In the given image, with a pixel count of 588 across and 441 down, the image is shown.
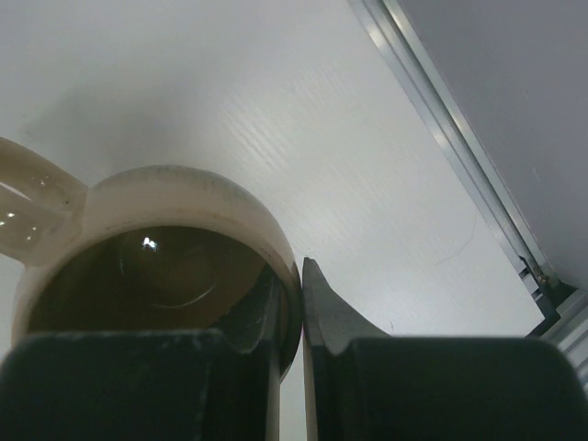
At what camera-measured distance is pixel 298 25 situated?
217 mm

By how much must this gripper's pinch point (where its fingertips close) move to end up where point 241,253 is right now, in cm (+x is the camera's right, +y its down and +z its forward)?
(-2.3, -0.5, 1.4)

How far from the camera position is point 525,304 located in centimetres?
31.4

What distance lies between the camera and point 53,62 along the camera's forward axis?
0.627 ft

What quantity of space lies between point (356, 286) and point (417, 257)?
0.175ft

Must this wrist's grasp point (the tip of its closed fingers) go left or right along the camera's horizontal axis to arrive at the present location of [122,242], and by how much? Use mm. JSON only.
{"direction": "left", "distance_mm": 73}

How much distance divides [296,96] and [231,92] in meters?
0.040

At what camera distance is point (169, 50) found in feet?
0.666

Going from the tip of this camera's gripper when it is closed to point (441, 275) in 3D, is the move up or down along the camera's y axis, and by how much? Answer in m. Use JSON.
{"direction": "down", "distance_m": 0.022}

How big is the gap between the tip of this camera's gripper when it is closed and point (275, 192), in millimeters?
96

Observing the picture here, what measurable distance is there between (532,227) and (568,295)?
0.095 m

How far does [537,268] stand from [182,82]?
346 millimetres

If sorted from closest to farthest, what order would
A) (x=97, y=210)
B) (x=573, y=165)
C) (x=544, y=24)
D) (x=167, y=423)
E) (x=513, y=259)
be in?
(x=167, y=423) < (x=97, y=210) < (x=544, y=24) < (x=573, y=165) < (x=513, y=259)

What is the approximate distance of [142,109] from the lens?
0.206 meters

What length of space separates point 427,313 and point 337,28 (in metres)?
0.222

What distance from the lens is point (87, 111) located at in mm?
200

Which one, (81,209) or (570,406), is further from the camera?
(81,209)

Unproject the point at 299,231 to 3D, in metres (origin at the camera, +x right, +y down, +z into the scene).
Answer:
(0.003, 0.004, 0.247)

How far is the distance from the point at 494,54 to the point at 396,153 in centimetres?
9.1

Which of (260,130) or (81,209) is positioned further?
(260,130)

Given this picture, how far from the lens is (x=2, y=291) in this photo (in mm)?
210

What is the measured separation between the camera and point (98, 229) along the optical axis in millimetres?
98

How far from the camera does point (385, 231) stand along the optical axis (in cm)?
26.3

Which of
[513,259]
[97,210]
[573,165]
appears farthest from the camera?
[513,259]

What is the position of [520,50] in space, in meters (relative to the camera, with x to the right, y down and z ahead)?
(0.141, -0.109, 0.222)

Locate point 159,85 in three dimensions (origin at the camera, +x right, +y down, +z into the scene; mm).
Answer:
(-78, -81, 206)

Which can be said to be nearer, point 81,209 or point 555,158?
point 81,209
